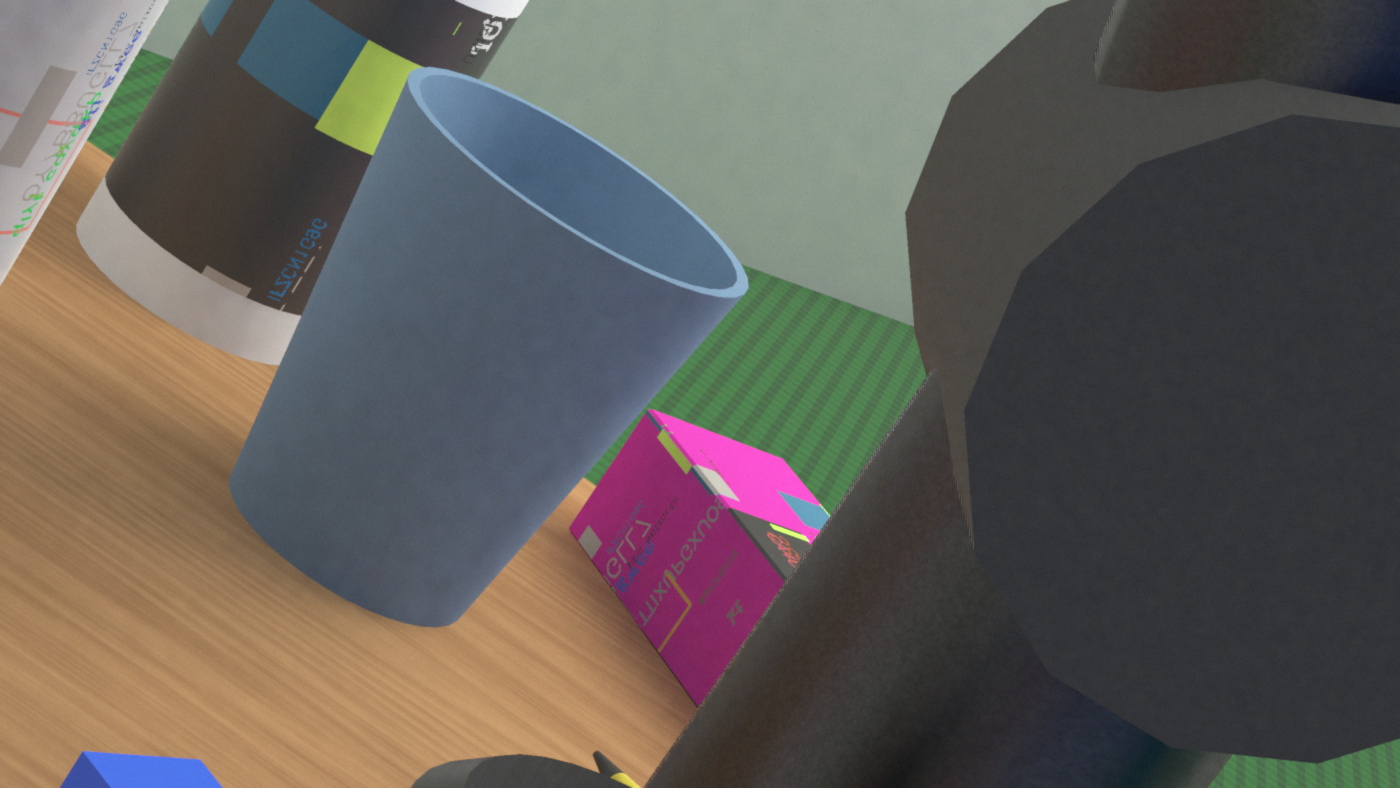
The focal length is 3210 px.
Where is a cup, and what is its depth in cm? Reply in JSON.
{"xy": [471, 348], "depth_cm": 67.2}
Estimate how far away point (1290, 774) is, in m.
3.64
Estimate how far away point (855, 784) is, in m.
0.39
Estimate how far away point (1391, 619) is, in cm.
36.3
